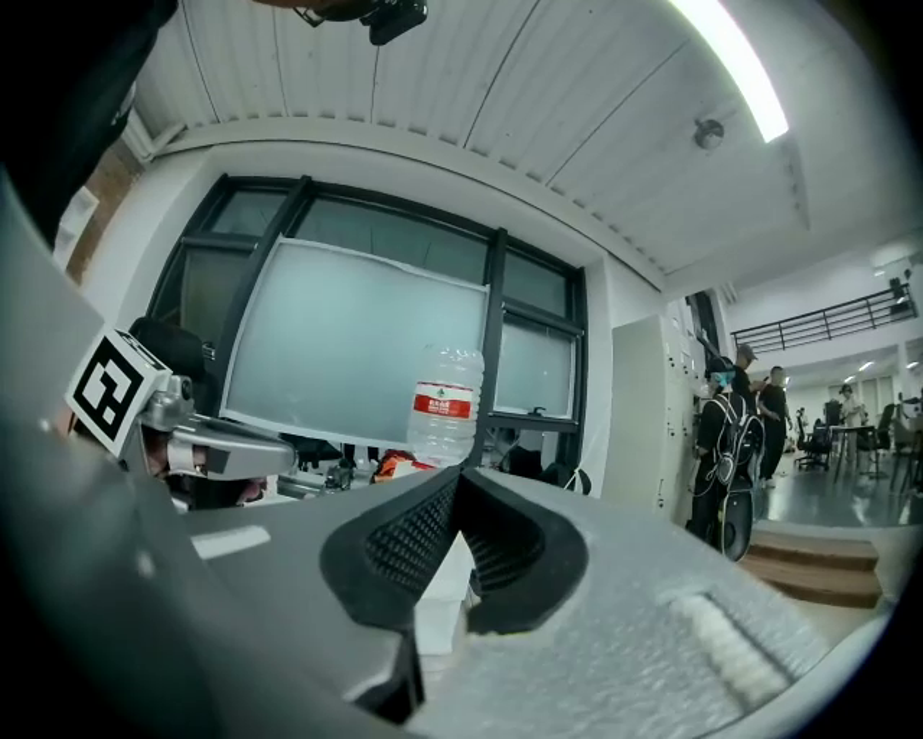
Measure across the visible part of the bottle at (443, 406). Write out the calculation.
Physical size ≈ 20.6 cm
Opposite edges: (413, 402), (476, 412)
Apparent size = √((476 - 413)² + (412 - 402)²) = 64 px
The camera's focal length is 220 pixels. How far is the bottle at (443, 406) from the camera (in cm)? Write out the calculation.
Distance = focal length × physical size / apparent size = 220 × 20.6 / 64 = 70.8 cm
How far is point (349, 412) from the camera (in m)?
1.17
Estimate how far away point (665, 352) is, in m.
1.08
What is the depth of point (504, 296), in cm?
151.0
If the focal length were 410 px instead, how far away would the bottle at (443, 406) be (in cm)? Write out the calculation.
Distance = focal length × physical size / apparent size = 410 × 20.6 / 64 = 132.0 cm
